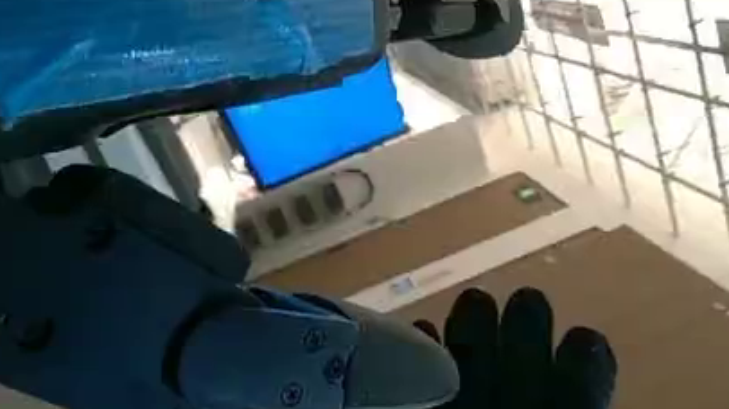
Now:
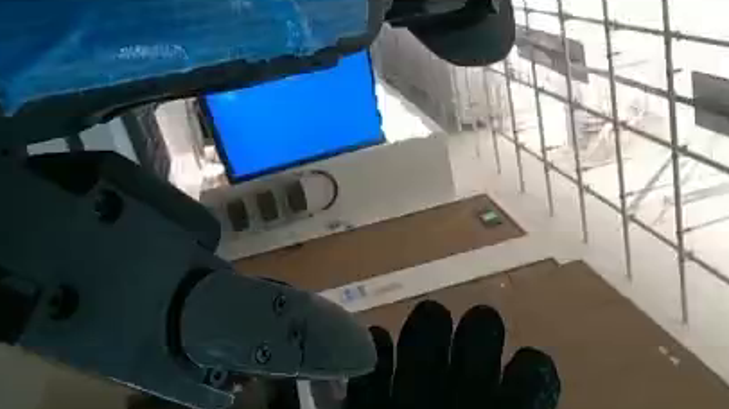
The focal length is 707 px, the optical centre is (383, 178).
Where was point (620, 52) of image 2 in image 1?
[638, 11]
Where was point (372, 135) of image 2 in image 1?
[396, 127]
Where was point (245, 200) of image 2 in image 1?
[281, 206]
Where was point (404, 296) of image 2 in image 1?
[453, 282]
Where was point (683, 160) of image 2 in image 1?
[717, 111]
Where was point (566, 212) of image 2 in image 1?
[604, 179]
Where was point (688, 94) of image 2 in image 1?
[714, 43]
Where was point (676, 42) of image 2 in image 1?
out of view
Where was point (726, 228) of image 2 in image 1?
out of view
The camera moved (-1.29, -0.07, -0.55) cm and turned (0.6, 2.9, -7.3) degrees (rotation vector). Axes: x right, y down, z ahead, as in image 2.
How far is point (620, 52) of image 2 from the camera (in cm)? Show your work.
Same point in image 1: (638, 11)
Lens distortion: small
Corrected for the turn = (638, 11) rotated by (-0.6, -2.9, 7.3) degrees = (616, 52)
Parallax in x = 616 - 620 = -4 px, too small to triangulate
Estimated depth ≈ 362.7 cm
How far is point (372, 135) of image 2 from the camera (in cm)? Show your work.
Same point in image 1: (396, 127)
Lens distortion: small
Corrected for the turn = (396, 127) rotated by (-0.6, -2.9, 7.3) degrees = (366, 134)
Parallax in x = 366 - 372 = -6 px, too small to triangulate
Estimated depth ≈ 144.9 cm
